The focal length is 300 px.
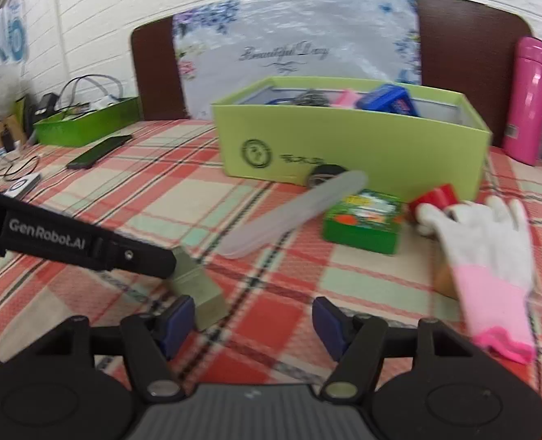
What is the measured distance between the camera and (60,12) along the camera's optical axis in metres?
0.65

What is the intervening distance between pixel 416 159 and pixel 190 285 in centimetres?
21.6

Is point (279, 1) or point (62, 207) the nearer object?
point (62, 207)

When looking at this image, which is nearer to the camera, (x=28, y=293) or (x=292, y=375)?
(x=292, y=375)

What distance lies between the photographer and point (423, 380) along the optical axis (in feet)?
0.18

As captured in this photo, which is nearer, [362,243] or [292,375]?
[292,375]

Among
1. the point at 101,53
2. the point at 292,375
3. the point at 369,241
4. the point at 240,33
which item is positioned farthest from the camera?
the point at 101,53

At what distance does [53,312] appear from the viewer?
0.599 ft

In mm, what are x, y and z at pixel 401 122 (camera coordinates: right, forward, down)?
(113, 235, -84)

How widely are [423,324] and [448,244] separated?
104 millimetres

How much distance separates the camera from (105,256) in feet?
0.35

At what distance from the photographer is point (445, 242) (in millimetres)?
168

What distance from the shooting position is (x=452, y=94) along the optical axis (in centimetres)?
31.9

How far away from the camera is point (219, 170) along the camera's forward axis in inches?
14.63

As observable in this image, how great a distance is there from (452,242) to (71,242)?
0.660 feet

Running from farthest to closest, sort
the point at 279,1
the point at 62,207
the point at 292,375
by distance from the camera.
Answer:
1. the point at 279,1
2. the point at 62,207
3. the point at 292,375

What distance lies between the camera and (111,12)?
59.2 cm

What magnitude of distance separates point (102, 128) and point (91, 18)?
1.280ft

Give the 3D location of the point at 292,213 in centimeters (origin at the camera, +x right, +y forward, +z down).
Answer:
(1.7, 24.1, -0.5)

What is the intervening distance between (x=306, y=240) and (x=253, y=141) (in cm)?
12.9

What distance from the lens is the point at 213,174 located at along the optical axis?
36.4cm

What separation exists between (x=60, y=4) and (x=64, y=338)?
1140mm

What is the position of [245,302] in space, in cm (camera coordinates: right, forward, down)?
(-1.6, 19.1, 5.3)
